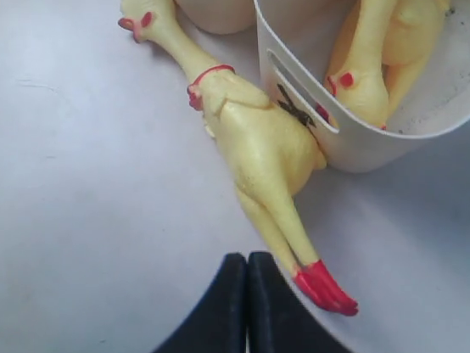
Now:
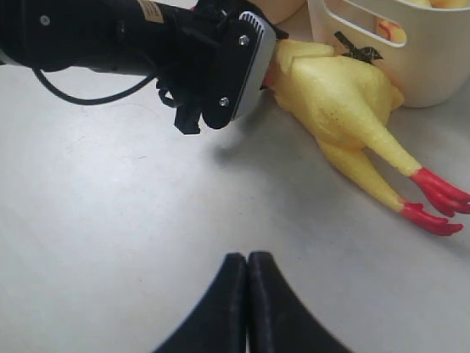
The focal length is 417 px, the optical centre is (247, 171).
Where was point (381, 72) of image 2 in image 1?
[310, 138]
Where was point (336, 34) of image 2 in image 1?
[278, 85]
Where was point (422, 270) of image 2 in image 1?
hidden
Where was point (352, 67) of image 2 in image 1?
[281, 132]
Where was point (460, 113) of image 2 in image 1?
[378, 183]
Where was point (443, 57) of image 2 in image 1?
[368, 151]
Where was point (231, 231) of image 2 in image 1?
[131, 259]
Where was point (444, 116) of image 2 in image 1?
[363, 182]
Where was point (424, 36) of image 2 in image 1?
[352, 135]
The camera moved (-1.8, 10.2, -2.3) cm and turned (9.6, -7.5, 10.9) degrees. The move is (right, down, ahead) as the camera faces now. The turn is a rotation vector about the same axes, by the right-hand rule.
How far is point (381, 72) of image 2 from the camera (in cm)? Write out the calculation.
In image 1: (310, 138)
Lens distortion: small
Without the rotation = (310, 138) rotated by (-9.6, 7.5, -10.9) degrees = (366, 191)
Parallax in y = 191 - 72 = 119 px
Pixels from centre = 191 - 171 = 20 px
Depth = (focal length * move down - pixels from centre * move ahead) / parallax = (417 * 10.2 - 20 * (-2.3)) / 119 = (4253.4 - (-46)) / 119 = 4299.4 / 119 = 36.1 cm
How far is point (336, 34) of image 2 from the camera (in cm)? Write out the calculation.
In image 1: (278, 85)
Lens distortion: small
Without the rotation = (278, 85) rotated by (-9.6, 7.5, -10.9) degrees = (322, 146)
Parallax in y = 146 - 34 = 112 px
Pixels from centre = 146 - 171 = -25 px
Depth = (focal length * move down - pixels from centre * move ahead) / parallax = (417 * 10.2 - (-25) * (-2.3)) / 112 = (4253.4 - 57.5) / 112 = 4195.9 / 112 = 37.5 cm
